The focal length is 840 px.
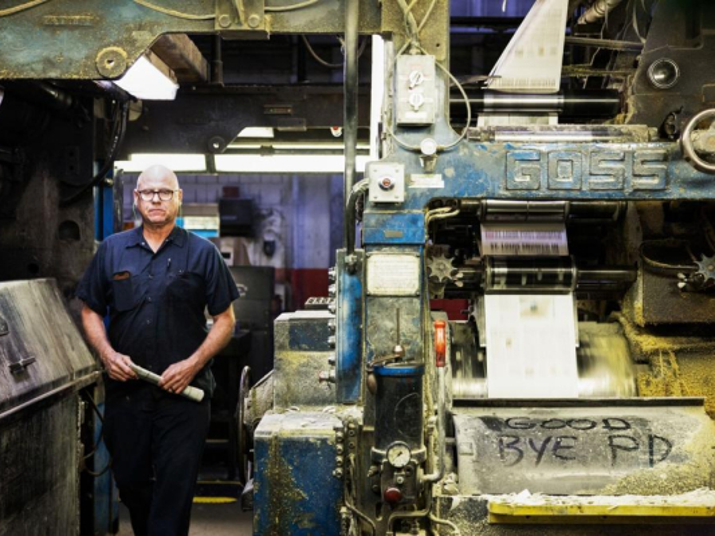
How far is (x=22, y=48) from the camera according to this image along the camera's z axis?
116 inches

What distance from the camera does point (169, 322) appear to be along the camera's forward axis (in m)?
3.66

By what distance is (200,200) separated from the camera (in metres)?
12.6

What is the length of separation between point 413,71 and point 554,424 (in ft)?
4.42

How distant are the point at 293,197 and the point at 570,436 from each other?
9.98 meters

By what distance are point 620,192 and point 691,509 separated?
3.42 feet

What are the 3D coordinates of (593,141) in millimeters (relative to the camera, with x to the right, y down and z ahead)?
(841, -451, 2983)

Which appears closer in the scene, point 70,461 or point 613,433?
point 613,433

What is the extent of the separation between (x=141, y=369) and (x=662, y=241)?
2.20 m

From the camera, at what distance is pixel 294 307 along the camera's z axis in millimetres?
12292

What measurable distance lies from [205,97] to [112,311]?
2.31 meters

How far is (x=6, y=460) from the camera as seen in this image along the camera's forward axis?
343 cm

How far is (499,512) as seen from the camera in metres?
2.68

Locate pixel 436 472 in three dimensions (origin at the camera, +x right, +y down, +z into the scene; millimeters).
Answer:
(255, 660, 2701)

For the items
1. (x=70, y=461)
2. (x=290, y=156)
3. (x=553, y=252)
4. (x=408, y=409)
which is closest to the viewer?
(x=408, y=409)

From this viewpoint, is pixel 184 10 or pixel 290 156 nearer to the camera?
pixel 184 10

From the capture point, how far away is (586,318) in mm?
4057

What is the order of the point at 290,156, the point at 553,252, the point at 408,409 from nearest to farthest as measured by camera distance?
the point at 408,409, the point at 553,252, the point at 290,156

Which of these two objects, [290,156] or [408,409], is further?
[290,156]

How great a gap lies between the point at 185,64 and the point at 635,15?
2.47 m

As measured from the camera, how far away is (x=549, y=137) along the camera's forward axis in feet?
9.87

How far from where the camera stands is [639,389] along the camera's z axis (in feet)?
10.8

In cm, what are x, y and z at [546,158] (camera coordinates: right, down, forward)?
(62, -36, 277)
